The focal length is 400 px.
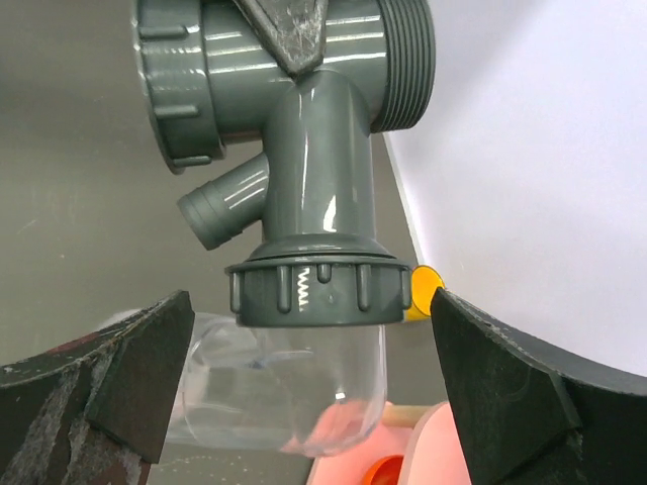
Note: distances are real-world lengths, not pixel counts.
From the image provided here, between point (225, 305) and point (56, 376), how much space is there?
0.499 metres

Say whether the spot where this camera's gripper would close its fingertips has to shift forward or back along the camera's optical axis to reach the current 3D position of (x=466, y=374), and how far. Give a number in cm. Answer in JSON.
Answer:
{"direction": "back", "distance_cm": 3.3}

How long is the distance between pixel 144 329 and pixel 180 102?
0.240ft

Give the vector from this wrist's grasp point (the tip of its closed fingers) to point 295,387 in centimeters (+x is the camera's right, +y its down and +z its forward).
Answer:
(-0.7, 3.5, 0.6)

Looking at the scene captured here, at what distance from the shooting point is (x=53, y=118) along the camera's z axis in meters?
0.510

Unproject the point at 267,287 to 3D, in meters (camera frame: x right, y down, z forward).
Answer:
(-0.017, 0.013, 0.124)

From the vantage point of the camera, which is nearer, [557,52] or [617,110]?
[617,110]

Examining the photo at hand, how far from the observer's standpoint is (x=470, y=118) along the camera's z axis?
0.728 meters

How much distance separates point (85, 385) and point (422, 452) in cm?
42.9

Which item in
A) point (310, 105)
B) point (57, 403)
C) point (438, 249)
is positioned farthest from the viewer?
point (438, 249)

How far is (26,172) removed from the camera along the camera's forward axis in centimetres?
47.5

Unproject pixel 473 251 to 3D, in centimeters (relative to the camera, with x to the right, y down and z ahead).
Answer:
(28.0, 1.0, 73.6)

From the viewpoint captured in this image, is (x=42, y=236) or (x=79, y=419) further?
(x=42, y=236)

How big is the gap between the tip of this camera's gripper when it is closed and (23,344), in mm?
432

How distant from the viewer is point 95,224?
1.639 feet

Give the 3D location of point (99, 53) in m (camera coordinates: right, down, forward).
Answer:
(-0.328, -0.282, 0.573)

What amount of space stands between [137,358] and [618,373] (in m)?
0.110

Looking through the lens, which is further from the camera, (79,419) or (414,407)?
(414,407)

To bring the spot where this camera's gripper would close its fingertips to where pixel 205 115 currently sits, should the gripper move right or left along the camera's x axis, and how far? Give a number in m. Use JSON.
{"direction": "left", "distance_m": 0.036}

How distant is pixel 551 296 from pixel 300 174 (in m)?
0.629

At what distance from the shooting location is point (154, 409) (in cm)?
11.3

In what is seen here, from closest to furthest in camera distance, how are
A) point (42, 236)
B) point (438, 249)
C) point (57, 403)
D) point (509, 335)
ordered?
point (57, 403) → point (509, 335) → point (42, 236) → point (438, 249)

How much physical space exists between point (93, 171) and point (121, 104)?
117 mm

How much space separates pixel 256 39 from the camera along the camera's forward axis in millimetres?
133

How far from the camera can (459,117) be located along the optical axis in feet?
2.445

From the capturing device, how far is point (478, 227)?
2.378 ft

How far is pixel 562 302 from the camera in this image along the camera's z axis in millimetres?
616
